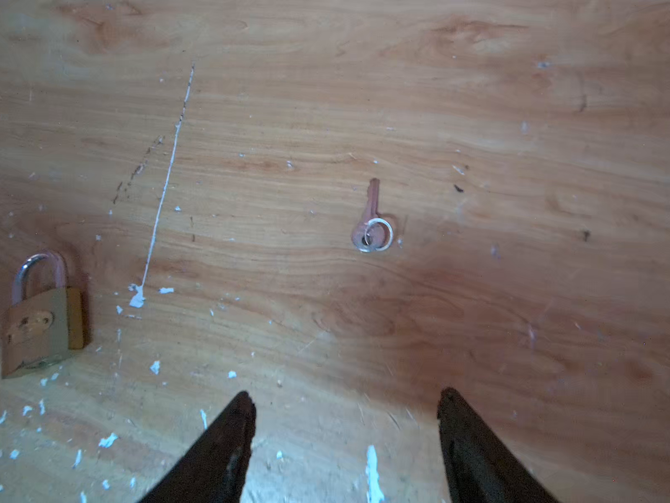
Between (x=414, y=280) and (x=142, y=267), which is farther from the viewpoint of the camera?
(x=142, y=267)

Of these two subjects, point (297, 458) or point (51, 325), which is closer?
point (297, 458)

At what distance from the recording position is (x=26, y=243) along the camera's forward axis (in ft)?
0.729

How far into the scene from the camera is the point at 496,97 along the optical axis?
172 millimetres

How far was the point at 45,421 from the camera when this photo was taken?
18.6 cm

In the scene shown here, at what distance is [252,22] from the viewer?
0.747 ft

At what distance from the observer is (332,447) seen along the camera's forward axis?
0.149m

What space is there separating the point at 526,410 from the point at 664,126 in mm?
166

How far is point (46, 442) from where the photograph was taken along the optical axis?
18.3cm

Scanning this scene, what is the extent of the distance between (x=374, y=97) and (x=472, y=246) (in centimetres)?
11.4

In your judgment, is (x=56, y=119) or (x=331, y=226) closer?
(x=331, y=226)

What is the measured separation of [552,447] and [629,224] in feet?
0.372

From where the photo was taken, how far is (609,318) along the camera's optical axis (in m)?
0.135

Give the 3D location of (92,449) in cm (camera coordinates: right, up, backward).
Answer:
(-14.2, -10.9, -17.6)

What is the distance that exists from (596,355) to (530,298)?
0.036 metres

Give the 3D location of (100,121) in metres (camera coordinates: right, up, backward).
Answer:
(-0.191, 0.100, -0.236)

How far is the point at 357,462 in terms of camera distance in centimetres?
14.5
